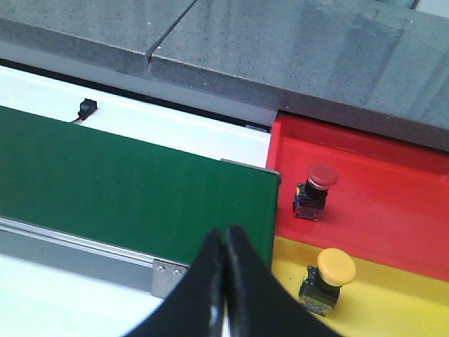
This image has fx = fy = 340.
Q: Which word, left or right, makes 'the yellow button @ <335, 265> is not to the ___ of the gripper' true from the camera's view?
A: left
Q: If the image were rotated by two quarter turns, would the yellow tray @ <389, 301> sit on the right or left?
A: left
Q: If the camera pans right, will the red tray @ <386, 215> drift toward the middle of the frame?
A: yes
